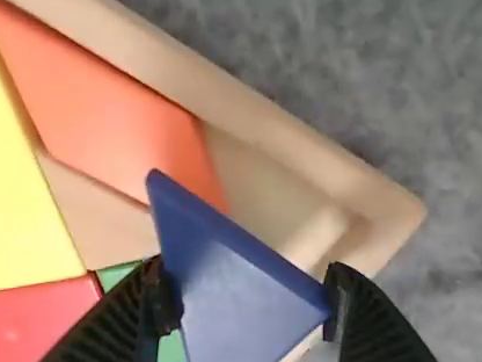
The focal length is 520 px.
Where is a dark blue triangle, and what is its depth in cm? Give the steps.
Pixel: (252, 304)
Endpoints: (182, 296), (298, 269)
Span in pixels = √((298 − 182)² + (296 − 269)²) = 119 px
Physical span ≈ 2.7 cm
Distance = focal length × physical span ÷ span in pixels = 520 × 2.7 ÷ 119 = 11.8 cm
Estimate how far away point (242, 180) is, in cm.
13.3
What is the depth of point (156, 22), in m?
0.12
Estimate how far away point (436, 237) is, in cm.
14.0
